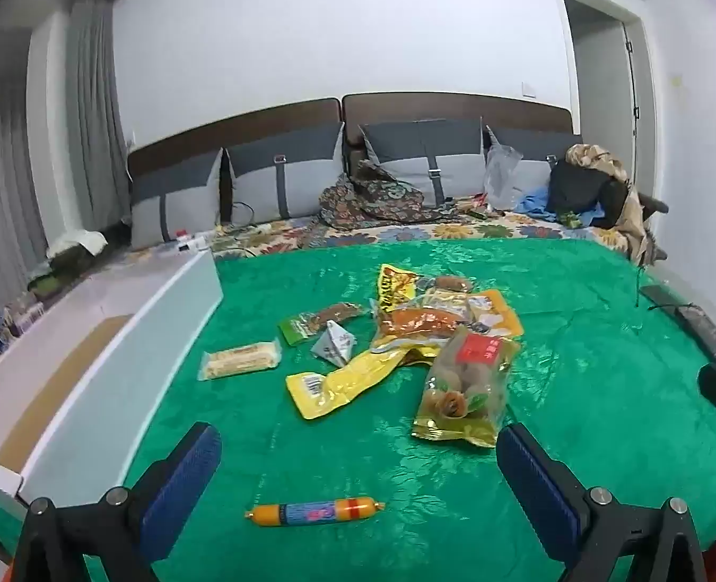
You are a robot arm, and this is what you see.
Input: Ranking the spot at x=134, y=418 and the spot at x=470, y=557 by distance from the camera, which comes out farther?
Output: the spot at x=134, y=418
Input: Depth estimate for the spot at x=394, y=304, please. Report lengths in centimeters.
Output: 46 cm
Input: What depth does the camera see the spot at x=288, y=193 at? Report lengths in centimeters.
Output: 136 cm
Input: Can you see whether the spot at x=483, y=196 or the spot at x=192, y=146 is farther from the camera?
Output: the spot at x=192, y=146
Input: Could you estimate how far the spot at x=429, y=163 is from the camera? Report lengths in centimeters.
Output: 134 cm
